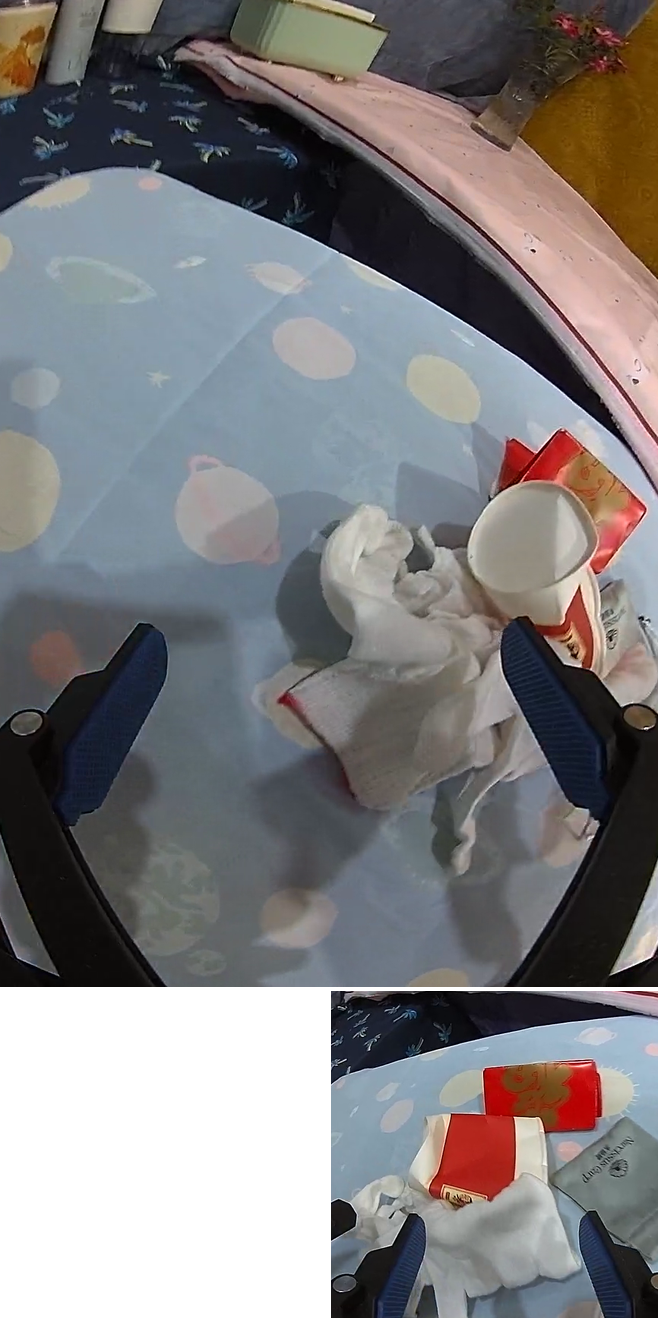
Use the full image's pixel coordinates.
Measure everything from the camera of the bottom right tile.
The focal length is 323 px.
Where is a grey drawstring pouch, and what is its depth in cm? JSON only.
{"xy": [635, 1197], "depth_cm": 19.4}
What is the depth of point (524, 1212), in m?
0.165
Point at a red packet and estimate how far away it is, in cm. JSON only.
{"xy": [542, 1096], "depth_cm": 24.5}
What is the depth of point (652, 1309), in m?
0.068
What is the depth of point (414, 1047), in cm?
63.0
